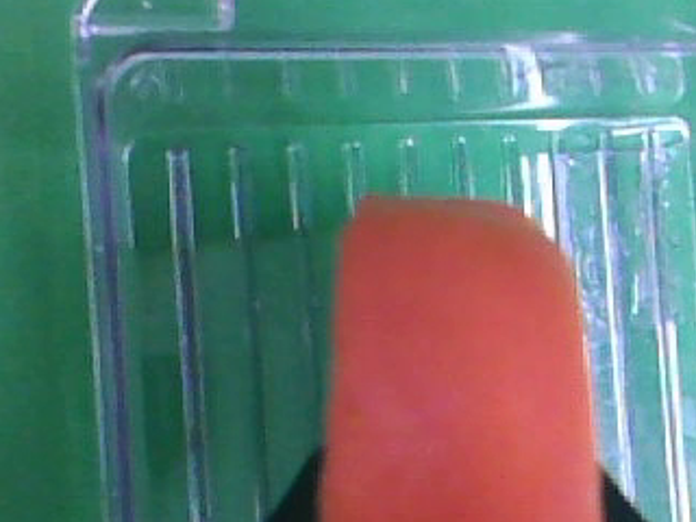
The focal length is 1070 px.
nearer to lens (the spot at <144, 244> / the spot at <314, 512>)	spot at <314, 512>
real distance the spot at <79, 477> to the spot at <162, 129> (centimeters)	6.3
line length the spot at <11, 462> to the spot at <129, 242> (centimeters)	4.2
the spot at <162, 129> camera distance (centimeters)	20.0
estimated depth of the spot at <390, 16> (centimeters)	20.9
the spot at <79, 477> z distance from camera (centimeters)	19.5
